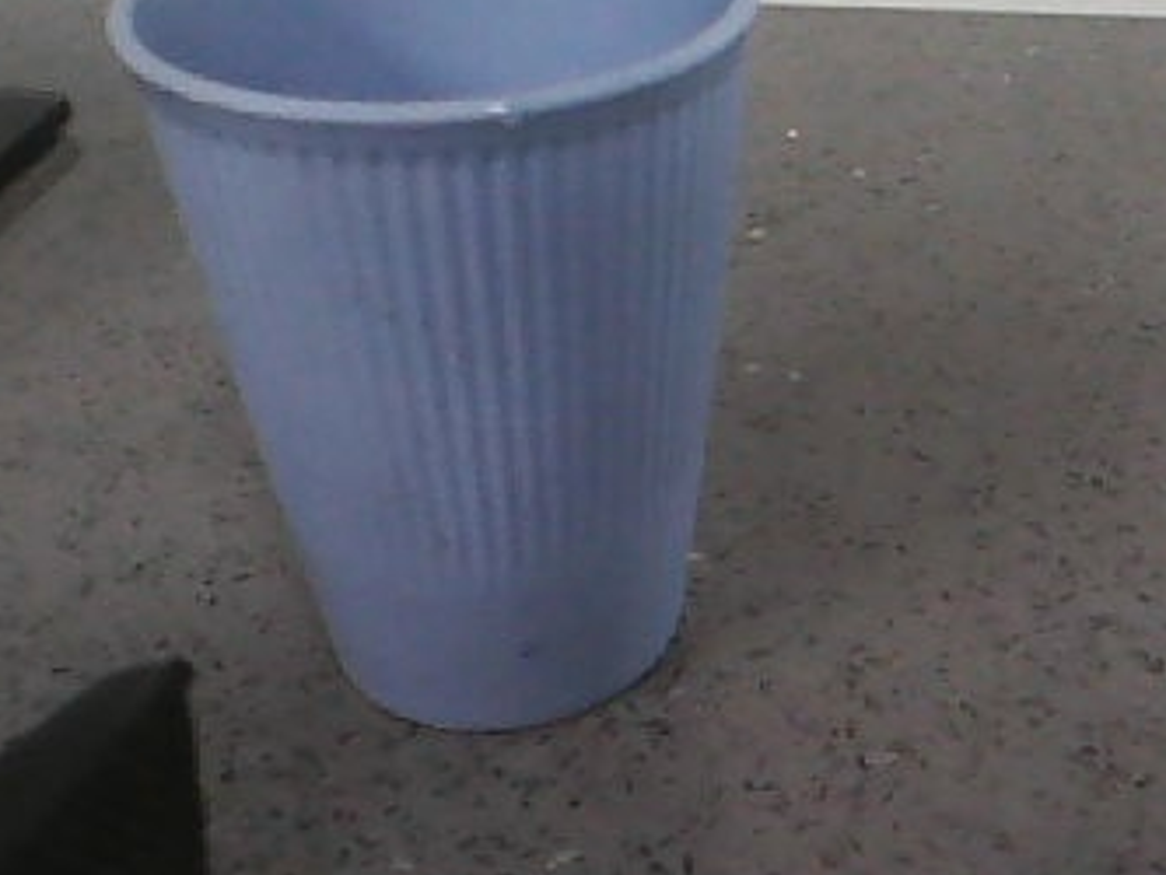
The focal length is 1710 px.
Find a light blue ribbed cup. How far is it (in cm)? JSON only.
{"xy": [446, 110], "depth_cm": 19.6}
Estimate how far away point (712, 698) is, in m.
0.266
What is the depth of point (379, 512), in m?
0.232
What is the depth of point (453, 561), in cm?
23.6
